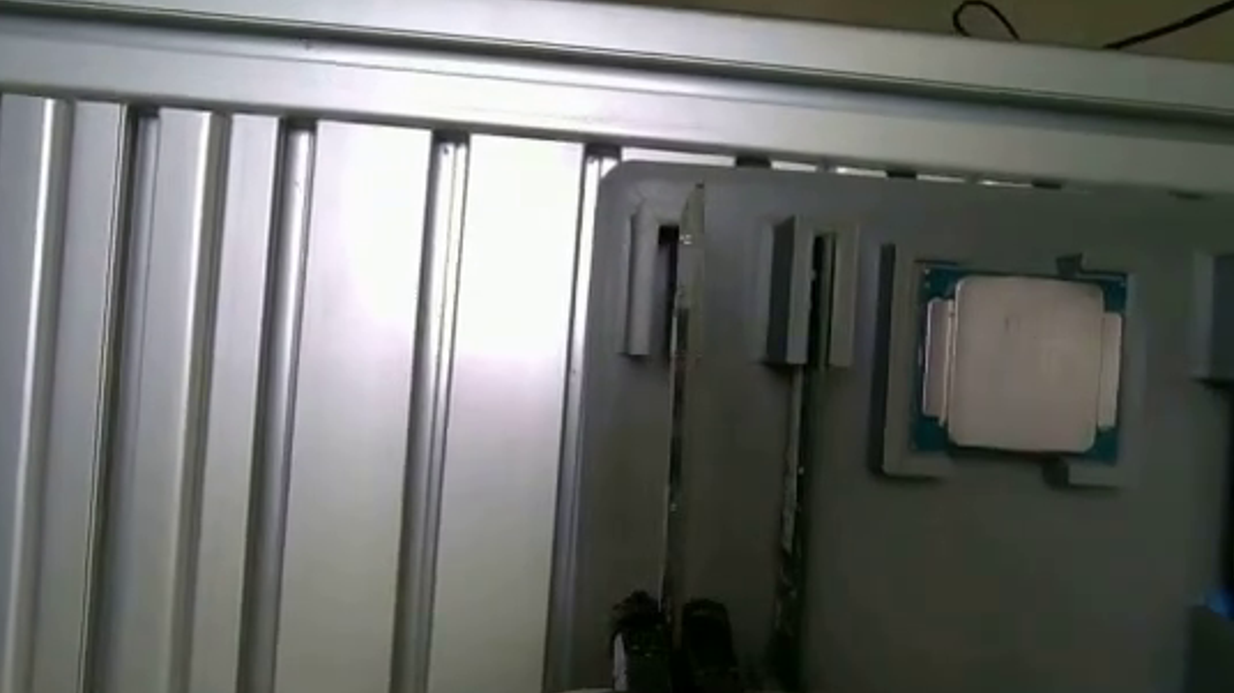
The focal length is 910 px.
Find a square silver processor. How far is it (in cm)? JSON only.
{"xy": [1021, 376], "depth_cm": 21.7}
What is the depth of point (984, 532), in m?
0.230
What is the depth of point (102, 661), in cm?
23.1
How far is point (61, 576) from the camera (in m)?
0.229
